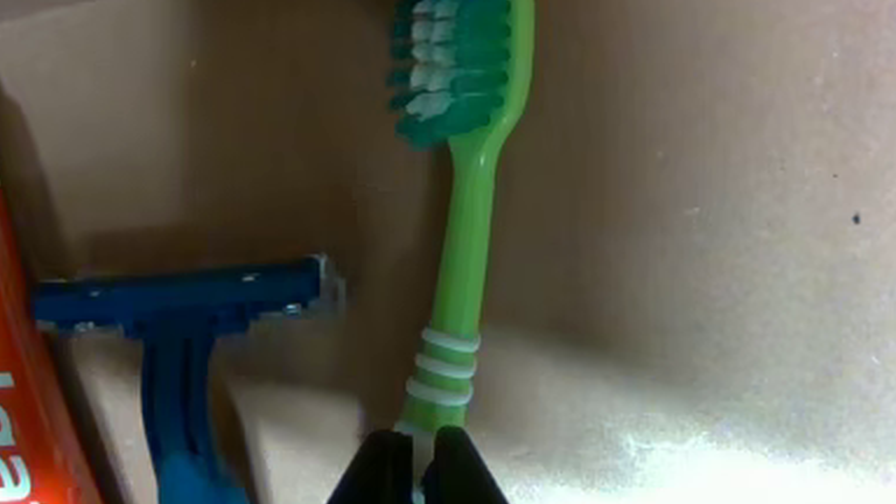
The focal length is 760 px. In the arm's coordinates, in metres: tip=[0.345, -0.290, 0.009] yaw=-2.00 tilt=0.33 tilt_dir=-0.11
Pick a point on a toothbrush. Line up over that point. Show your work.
Toothbrush: pixel (465, 15)
Spot straight below the gripper: (405, 414)
Gap right in the image ≈ 0.008 m
Gap up in the image ≈ 0.057 m
Image right, in the arm's axes = (cos(yaw), sin(yaw)) = (cos(-2.00), sin(-2.00)) = (-0.416, -0.909)
Image up, in the arm's axes = (-sin(yaw), cos(yaw)) = (0.909, -0.416)
Move = gap right · image right + gap up · image up = 0.008 · (-0.416, -0.909) + 0.057 · (0.909, -0.416) = (0.048, -0.031) m
Target = tip + move = (0.345, -0.290) + (0.048, -0.031) = (0.393, -0.321) m
Length of the move = √(0.048² + (-0.031)²) = 0.057 m
Lined up before moving (within 0.02 m)? 0.057 ≥ 0.02, so no
